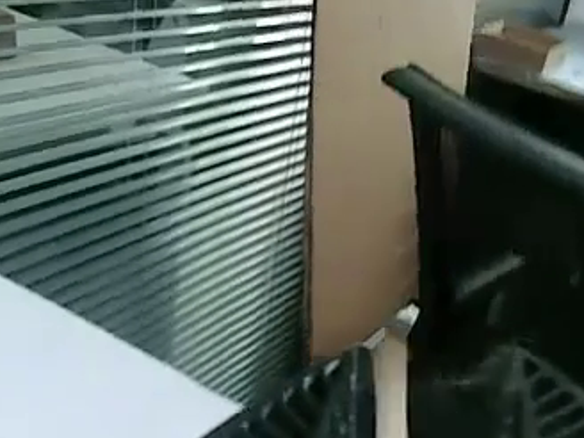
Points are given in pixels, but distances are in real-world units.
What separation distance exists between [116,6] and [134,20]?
2.6 centimetres

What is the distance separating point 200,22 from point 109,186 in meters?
0.217

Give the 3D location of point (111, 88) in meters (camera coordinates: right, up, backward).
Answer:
(-0.190, 0.139, -0.905)

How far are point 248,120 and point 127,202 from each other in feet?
0.672

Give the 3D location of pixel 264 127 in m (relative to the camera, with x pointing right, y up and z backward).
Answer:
(-0.036, 0.123, -1.104)

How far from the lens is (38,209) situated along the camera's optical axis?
0.878 m

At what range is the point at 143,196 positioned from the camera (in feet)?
3.230

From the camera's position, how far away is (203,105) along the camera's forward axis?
101.3 centimetres

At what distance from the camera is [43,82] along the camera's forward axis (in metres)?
0.845

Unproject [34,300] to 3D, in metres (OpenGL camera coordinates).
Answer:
(-0.178, -0.057, -0.599)

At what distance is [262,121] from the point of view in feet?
3.605

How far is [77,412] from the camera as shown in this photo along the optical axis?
501 mm

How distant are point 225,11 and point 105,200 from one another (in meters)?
0.265

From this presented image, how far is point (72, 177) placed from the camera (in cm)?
90.0

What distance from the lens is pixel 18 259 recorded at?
34.44 inches

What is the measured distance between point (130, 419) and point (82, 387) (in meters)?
0.042

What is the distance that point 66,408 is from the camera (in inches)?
19.82

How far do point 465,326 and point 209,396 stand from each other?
27.1cm
